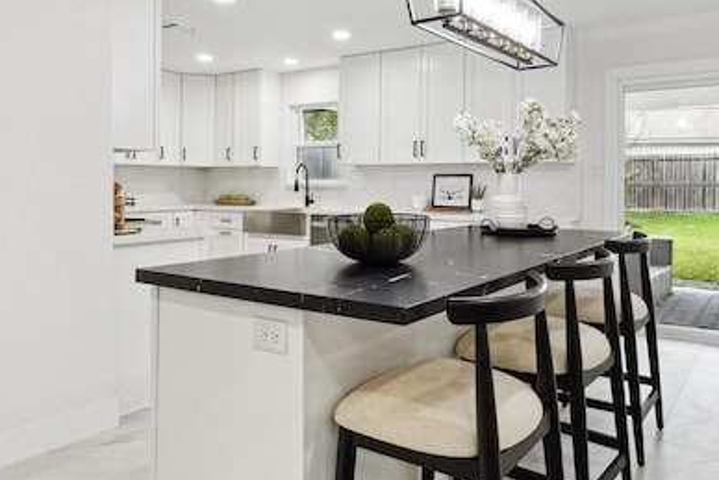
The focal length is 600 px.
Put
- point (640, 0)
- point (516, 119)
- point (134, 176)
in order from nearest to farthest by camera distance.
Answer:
point (640, 0) → point (516, 119) → point (134, 176)

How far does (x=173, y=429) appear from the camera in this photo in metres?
1.79

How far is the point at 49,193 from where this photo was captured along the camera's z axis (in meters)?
2.75

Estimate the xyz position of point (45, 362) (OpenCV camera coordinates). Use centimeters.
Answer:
(-139, 53, 279)

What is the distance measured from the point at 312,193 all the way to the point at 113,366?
366 cm

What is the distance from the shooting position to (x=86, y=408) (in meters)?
2.95

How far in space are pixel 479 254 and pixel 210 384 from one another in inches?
42.3

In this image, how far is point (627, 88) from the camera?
459 centimetres

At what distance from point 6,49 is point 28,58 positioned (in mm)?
90

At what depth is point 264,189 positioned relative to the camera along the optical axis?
6773 mm

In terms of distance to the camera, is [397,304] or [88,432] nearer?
[397,304]

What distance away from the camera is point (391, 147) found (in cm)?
543

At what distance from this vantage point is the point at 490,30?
7.38ft

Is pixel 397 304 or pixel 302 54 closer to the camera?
pixel 397 304

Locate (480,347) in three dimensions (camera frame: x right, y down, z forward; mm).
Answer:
(264, 229, 1292)

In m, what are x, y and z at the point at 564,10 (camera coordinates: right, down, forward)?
(1.47, -1.65, 4.09)

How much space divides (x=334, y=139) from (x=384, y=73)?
118 centimetres

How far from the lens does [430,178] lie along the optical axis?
561cm

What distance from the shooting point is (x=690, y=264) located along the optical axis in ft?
15.1

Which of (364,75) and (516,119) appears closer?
(516,119)

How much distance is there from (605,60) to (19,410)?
14.7ft

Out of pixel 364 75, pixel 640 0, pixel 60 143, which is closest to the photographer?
pixel 60 143

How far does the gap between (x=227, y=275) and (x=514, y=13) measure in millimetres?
1595
